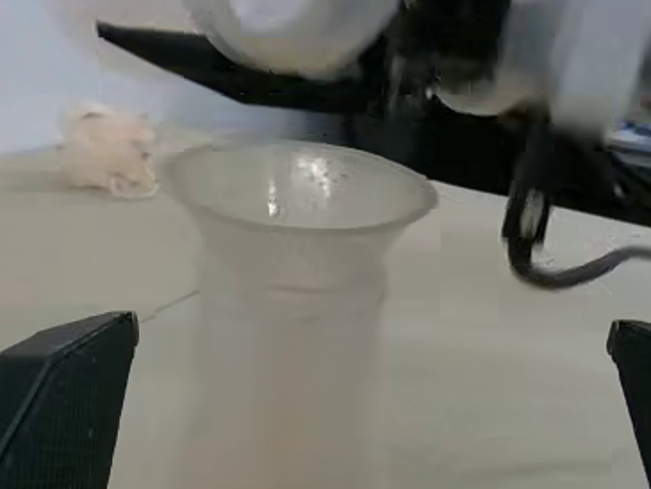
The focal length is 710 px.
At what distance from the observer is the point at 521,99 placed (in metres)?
0.210

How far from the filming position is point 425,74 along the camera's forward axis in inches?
8.08

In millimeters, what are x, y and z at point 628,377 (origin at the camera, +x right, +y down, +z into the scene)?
(44, 19, 101)

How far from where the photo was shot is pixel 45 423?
68 mm

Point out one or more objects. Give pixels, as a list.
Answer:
- funnel (298,204)
- bottle (284,472)

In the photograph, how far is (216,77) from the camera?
0.694ft

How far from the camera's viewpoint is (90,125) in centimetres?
65.8

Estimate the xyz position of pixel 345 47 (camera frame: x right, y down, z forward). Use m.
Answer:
(0.005, -0.052, 0.190)

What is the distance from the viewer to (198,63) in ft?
0.682

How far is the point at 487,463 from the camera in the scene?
0.296 metres

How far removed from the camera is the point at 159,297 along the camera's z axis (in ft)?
1.427
